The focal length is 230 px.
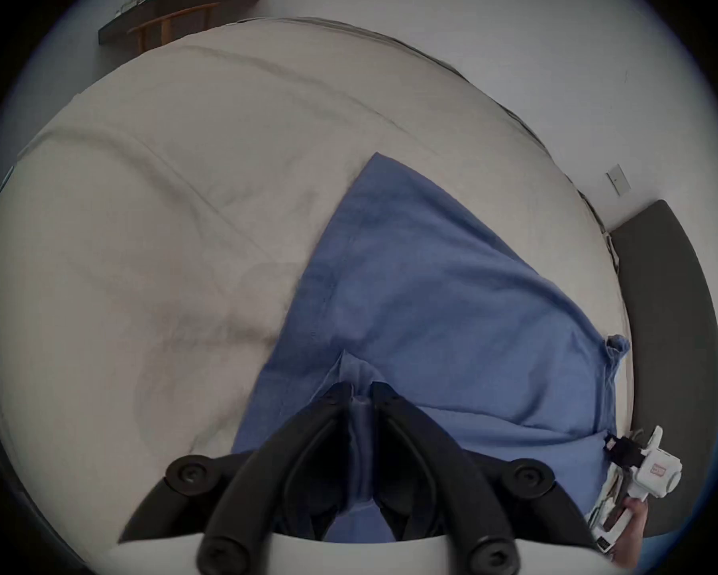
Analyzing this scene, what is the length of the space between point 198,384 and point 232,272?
0.06 m

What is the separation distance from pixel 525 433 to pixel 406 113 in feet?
1.16

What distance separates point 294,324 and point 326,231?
0.06 metres

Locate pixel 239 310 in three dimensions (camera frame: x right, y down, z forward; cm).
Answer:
(-5.6, 1.1, 9.7)

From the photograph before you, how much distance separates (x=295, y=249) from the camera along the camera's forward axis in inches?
4.59

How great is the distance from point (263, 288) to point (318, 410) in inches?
2.42

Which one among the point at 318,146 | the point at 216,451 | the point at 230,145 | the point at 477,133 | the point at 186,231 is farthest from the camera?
the point at 477,133

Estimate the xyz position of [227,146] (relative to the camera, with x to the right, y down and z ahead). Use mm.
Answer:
(-95, -102, 125)

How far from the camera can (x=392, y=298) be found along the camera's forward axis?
13.1 cm

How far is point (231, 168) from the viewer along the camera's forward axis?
0.395ft

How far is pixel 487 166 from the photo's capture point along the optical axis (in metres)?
0.25

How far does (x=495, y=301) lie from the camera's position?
0.496 feet

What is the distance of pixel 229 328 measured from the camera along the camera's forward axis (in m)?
0.09

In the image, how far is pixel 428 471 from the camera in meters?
0.05

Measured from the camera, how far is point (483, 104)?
468mm

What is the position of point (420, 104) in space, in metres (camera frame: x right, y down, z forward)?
(0.090, -0.271, 0.256)

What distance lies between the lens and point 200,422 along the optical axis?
73mm

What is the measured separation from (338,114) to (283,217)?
0.462 feet

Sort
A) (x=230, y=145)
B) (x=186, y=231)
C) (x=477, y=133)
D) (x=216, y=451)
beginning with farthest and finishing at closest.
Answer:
(x=477, y=133) > (x=230, y=145) > (x=186, y=231) > (x=216, y=451)

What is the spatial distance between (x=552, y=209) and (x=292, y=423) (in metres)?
0.50

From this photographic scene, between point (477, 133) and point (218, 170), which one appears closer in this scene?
point (218, 170)

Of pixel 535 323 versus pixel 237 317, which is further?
pixel 535 323

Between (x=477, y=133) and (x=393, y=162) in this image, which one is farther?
(x=477, y=133)
